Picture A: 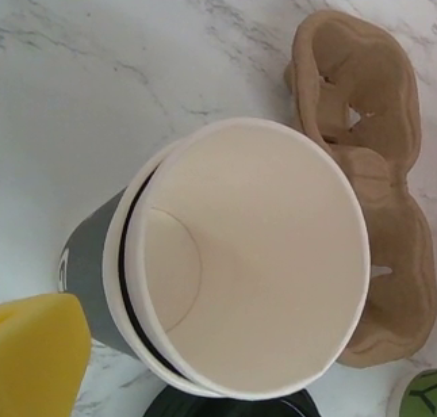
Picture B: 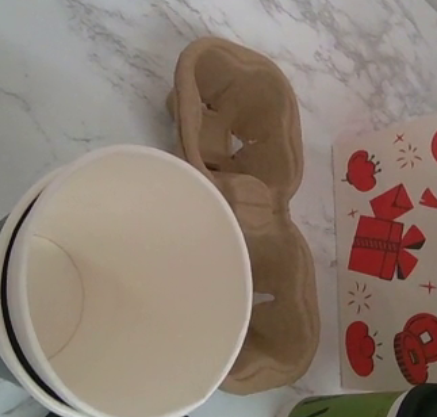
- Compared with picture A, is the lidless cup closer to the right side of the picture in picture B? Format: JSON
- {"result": "no"}
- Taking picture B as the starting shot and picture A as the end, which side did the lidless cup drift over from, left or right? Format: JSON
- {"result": "left"}
